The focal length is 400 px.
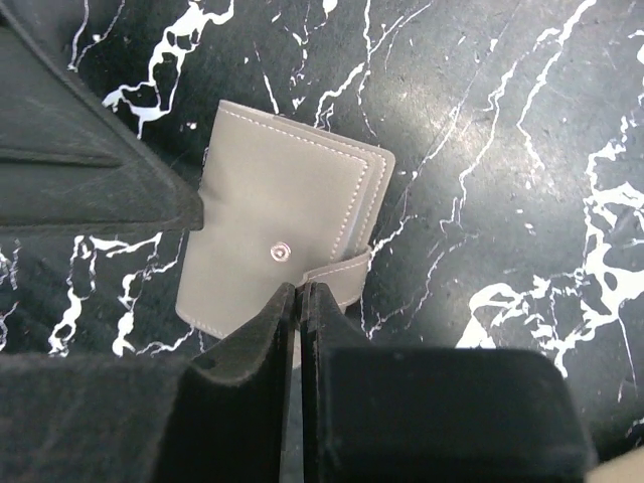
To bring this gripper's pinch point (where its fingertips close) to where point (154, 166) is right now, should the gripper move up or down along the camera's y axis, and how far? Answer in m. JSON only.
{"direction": "up", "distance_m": 0.044}

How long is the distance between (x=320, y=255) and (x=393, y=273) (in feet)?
0.127

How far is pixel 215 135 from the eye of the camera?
0.184 meters

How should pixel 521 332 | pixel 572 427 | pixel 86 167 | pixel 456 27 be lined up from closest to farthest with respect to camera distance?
1. pixel 572 427
2. pixel 86 167
3. pixel 456 27
4. pixel 521 332

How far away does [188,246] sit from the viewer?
0.190 m

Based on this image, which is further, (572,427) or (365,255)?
(365,255)

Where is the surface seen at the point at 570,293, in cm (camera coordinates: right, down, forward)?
(11.0, 2.1, 17.5)

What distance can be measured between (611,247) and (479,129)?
2.99 inches

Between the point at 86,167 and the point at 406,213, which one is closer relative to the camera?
the point at 86,167

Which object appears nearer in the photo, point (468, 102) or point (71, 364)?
point (71, 364)

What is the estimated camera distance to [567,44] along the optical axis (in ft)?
0.501

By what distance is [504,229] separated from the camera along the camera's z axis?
0.569 feet

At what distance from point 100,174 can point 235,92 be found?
76mm

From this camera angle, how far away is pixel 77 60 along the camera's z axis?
0.189 metres

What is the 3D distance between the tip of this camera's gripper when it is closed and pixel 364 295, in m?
0.052

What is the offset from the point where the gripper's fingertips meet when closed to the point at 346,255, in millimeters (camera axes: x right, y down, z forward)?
(18, -13, 23)

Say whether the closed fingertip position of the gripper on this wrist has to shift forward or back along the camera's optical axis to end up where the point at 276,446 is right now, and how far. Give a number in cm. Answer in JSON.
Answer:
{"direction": "back", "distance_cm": 6.6}

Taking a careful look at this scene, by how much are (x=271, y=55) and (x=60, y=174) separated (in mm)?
99

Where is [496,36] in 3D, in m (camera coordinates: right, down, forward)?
(0.069, -0.083, 0.156)

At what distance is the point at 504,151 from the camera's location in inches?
6.53

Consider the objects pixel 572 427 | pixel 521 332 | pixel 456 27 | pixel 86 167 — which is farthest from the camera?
pixel 521 332

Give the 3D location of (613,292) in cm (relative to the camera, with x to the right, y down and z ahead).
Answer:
(12.7, 2.1, 17.2)

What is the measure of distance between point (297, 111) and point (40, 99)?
96 millimetres

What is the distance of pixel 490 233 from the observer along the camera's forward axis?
0.574ft

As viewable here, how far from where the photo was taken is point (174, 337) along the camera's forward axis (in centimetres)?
21.8

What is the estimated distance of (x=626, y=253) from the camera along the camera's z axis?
0.548ft

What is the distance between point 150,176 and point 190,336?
108 mm
